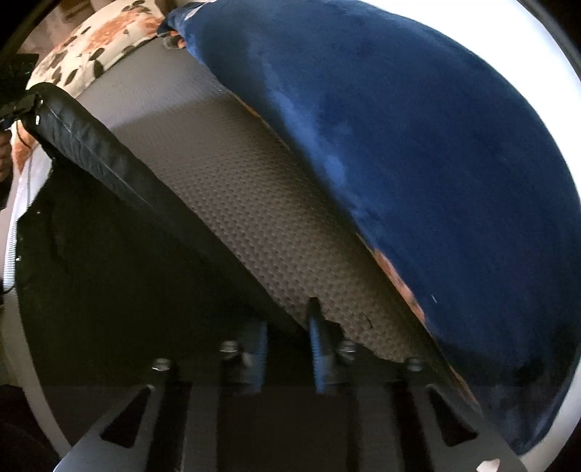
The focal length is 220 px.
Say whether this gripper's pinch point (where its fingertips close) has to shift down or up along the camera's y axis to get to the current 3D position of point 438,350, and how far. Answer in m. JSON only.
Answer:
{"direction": "down", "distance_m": 0.027}

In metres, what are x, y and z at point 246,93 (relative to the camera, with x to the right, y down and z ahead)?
(-0.028, -0.102, 0.124)

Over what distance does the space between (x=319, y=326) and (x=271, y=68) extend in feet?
0.424

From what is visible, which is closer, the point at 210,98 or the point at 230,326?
the point at 230,326

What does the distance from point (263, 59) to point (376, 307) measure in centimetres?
14.8

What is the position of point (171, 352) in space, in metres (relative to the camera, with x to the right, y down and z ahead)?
(-0.071, 0.065, 0.113)

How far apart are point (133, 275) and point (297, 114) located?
0.468 ft

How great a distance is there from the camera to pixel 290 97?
93mm

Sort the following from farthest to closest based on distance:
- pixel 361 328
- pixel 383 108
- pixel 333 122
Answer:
1. pixel 361 328
2. pixel 333 122
3. pixel 383 108

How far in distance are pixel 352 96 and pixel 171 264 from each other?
0.134 metres

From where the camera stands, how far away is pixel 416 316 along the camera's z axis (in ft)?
0.354

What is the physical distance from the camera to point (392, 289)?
11.7 centimetres

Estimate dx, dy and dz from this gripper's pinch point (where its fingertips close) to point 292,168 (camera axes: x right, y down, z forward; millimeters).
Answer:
(1, -86, 9)

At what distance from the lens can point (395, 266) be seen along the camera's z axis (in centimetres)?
10.1

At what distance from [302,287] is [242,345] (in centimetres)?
4.8

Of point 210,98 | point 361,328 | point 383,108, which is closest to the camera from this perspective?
point 383,108

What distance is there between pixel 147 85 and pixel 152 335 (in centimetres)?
29.6

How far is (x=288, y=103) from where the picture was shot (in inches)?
3.82

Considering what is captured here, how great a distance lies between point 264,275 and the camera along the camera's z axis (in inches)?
4.83

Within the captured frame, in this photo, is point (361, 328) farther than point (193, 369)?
Yes

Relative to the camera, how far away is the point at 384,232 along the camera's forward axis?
0.311ft

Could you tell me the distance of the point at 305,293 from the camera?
0.119 metres

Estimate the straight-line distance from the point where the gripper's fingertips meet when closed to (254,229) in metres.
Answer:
0.051

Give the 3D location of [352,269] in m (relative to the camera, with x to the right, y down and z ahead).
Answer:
(0.035, 0.013, 0.120)

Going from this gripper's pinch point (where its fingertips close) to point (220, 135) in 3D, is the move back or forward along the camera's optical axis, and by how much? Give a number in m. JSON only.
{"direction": "forward", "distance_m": 0.021}

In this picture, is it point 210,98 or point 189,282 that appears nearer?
point 189,282

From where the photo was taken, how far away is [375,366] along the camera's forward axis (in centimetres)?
7.1
